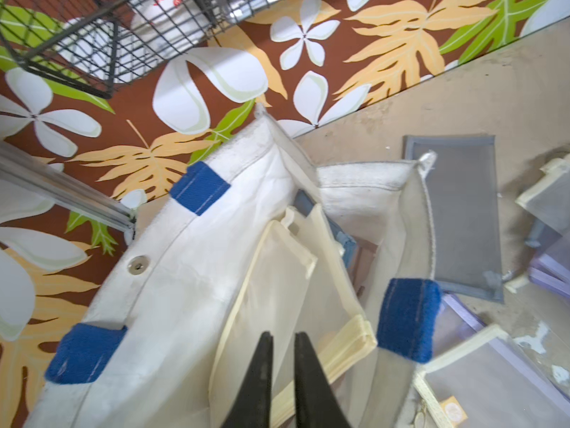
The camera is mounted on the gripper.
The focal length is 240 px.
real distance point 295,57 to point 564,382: 490mm.
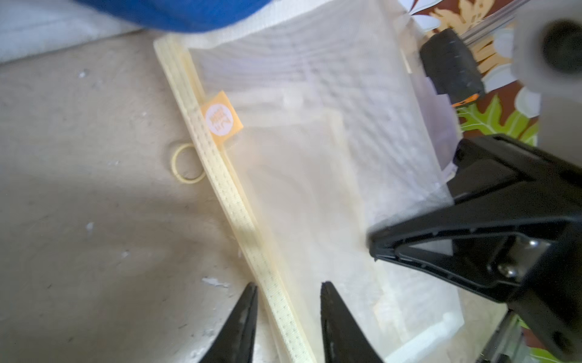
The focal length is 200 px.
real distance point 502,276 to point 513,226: 34mm.
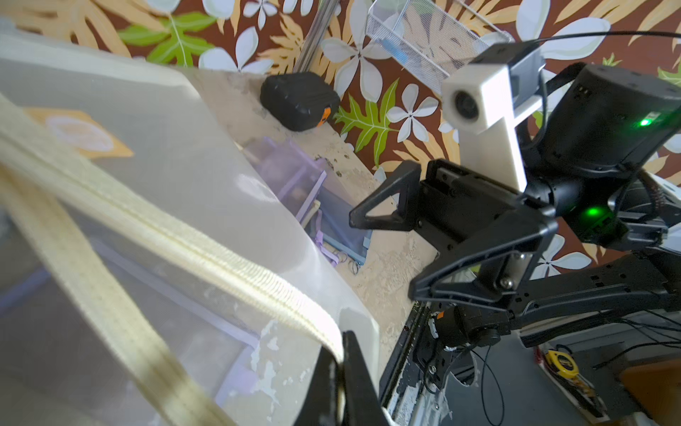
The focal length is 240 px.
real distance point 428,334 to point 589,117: 427mm.
